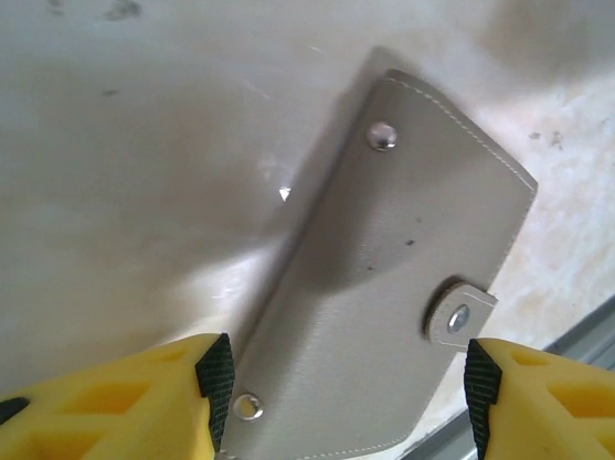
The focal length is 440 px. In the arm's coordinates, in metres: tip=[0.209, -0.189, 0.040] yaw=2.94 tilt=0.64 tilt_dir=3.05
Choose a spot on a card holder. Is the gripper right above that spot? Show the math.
Card holder: pixel (386, 261)
Spot straight below the gripper: (304, 314)
Error right in the picture ≈ 0.024 m
Error up in the picture ≈ 0.008 m
Picture right, in the arm's axes = (cos(yaw), sin(yaw)) = (cos(2.94), sin(2.94)) = (-0.980, 0.200)
Picture up, in the arm's axes = (-sin(yaw), cos(yaw)) = (-0.200, -0.980)
Move = error right × picture right + error up × picture up = 0.024 × (-0.980, 0.200) + 0.008 × (-0.200, -0.980) = (-0.025, -0.003) m
Goal = tip + move = (0.209, -0.189) + (-0.025, -0.003) = (0.184, -0.192) m
Length of the move = √((-0.025)² + (-0.003)²) = 0.025 m
Lined up (within 0.02 m)? 0.025 ≥ 0.02, so no
